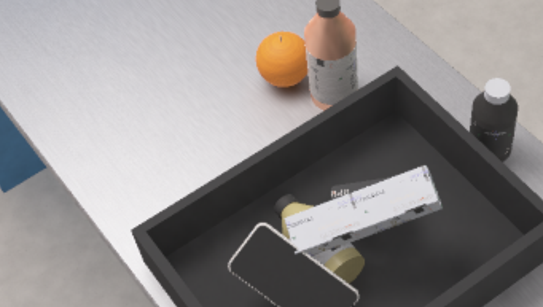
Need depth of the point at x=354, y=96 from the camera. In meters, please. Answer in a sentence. Its depth is about 1.26m.
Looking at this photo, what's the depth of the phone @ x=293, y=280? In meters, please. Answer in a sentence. The depth is 1.13m.
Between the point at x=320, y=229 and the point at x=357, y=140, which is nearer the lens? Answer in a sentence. The closer one is the point at x=320, y=229.
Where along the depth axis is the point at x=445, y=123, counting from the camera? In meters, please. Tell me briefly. 1.22m from the camera.
